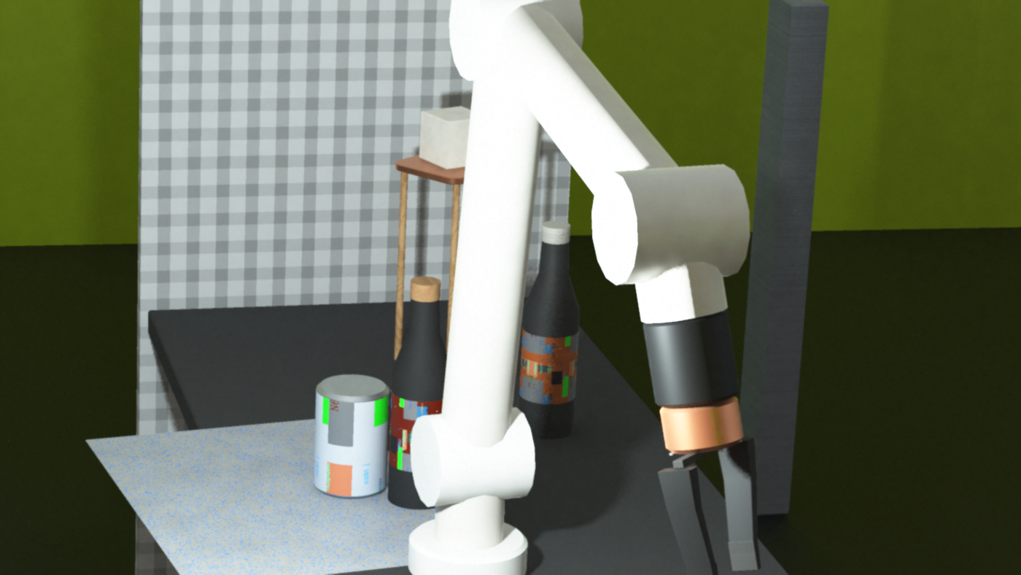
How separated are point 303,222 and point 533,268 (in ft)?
0.969

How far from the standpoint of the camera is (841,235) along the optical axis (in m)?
6.145

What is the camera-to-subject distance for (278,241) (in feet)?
11.687

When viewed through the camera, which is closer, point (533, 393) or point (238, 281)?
point (533, 393)

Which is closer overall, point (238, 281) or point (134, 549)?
point (238, 281)

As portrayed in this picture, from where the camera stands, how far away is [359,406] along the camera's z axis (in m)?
2.971

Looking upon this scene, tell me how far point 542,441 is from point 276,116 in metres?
0.581

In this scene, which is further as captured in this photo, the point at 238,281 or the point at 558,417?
the point at 238,281

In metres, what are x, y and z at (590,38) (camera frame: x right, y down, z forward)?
(0.159, -0.496, 5.934)

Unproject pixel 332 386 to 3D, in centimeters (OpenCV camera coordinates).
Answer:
(-17.9, 9.9, 299.7)

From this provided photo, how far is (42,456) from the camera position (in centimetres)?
474.9

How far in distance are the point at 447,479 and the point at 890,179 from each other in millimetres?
3537

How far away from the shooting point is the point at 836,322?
5589 mm

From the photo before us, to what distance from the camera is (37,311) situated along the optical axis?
17.829ft

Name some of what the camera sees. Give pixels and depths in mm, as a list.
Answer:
- can (351,436): 2980 mm

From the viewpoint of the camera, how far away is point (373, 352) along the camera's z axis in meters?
3.439

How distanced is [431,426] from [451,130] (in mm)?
621

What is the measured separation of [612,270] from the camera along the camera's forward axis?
226.3 cm
